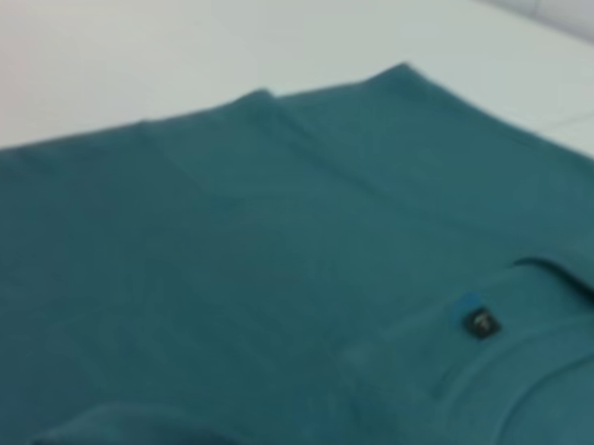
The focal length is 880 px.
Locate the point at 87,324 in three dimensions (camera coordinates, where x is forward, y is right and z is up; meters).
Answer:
(0.382, -0.091, -0.045)

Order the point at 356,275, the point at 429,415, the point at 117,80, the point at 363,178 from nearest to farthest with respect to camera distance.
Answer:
1. the point at 429,415
2. the point at 356,275
3. the point at 363,178
4. the point at 117,80

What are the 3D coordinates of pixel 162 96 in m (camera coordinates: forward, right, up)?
(0.635, -0.096, 0.090)

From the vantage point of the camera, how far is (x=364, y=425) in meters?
0.350

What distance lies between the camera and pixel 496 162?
0.612 metres

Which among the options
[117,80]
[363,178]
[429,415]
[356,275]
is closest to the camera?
[429,415]

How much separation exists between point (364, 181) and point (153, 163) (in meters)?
0.131

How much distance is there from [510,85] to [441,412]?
0.475 meters

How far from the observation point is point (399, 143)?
0.615 metres

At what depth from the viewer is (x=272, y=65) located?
2.386 feet

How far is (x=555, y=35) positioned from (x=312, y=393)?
689mm

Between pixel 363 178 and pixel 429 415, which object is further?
pixel 363 178

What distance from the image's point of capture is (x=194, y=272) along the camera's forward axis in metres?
0.432

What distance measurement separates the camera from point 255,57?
2.423ft

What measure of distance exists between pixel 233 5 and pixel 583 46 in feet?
1.177

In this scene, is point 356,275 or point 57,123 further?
point 57,123

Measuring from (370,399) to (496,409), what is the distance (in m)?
0.054

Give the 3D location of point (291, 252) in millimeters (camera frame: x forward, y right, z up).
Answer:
(463, -3, -16)

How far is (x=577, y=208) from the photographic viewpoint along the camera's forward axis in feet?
1.854

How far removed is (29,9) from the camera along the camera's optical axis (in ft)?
2.478

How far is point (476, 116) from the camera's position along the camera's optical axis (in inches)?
27.11

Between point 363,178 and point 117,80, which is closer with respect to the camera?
point 363,178

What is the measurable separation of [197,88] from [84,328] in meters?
0.314
